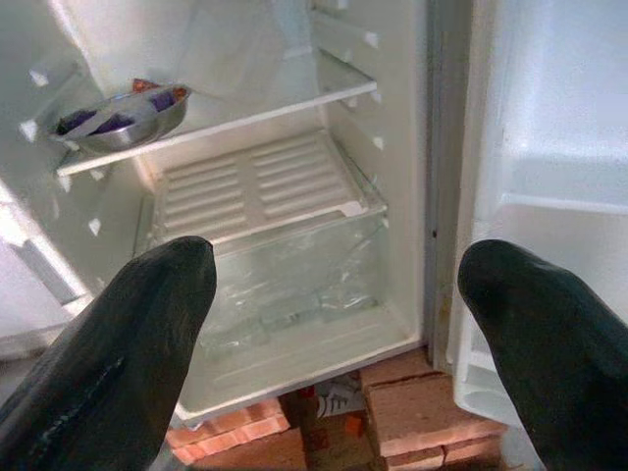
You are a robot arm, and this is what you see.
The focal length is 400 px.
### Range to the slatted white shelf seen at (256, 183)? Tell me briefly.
Maybe 61.5 centimeters.

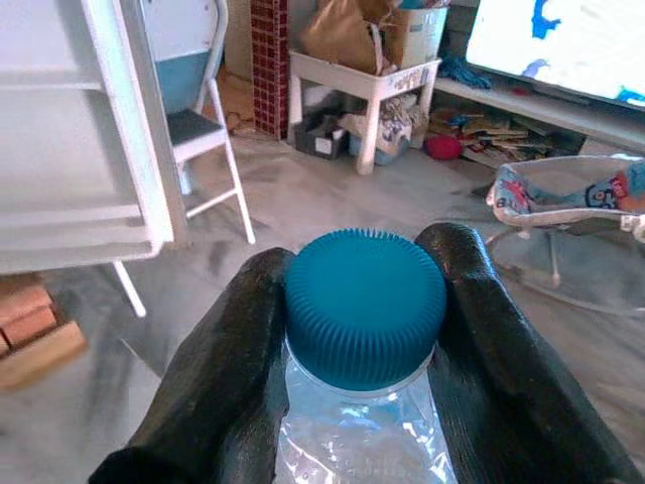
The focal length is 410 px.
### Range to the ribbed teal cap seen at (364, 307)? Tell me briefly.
Maybe 7.2 centimeters.

